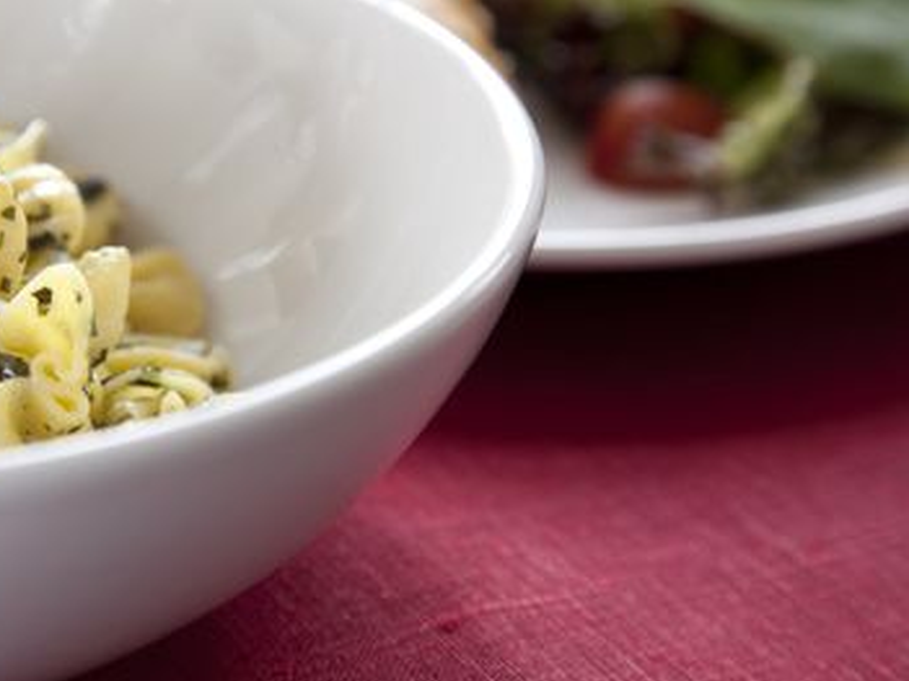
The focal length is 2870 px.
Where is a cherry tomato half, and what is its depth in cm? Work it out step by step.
Location: (653, 133)
Edges: (589, 154), (723, 112)
Size in pixels = sqrt((723 - 589)^2 + (154 - 112)^2) = 140 px
Actual size ≈ 2.6 cm
Depth = focal length * actual size / size in pixels = 2870 * 2.6 / 140 = 53.3 cm
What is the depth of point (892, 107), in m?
0.524
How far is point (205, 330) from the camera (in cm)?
41.1
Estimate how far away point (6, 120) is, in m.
0.442
